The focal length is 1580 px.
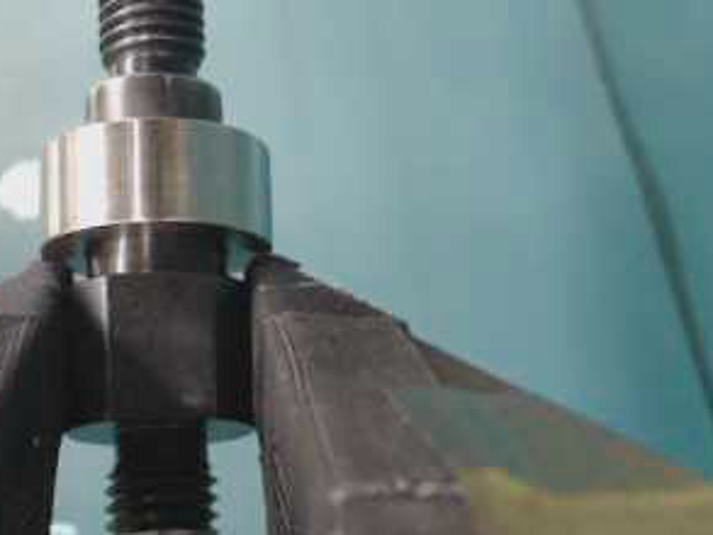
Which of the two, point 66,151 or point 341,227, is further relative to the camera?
point 341,227

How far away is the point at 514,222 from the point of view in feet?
1.26

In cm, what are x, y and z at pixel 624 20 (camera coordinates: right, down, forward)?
(7.0, -6.5, 42.4)

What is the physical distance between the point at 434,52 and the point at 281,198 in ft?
0.21

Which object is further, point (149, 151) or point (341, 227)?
point (341, 227)

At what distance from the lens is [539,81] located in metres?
0.41

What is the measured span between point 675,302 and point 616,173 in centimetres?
3.8

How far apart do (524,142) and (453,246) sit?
3.8 centimetres

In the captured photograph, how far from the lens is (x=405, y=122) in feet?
1.30

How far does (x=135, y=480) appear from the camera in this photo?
0.16 m

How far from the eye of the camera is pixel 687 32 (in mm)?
424

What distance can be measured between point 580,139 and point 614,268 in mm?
39

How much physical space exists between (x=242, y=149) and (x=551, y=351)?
8.34 inches

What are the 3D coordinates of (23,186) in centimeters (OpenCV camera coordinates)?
(-7.9, -1.9, 37.2)

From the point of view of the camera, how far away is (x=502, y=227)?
38.1 centimetres

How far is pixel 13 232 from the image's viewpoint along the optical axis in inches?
14.36

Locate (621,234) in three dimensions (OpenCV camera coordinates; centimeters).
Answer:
(6.2, -0.8, 38.4)

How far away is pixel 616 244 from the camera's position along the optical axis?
38.2cm

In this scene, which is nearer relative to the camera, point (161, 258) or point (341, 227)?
point (161, 258)

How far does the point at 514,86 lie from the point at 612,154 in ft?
0.10

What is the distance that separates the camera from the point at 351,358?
0.380 feet
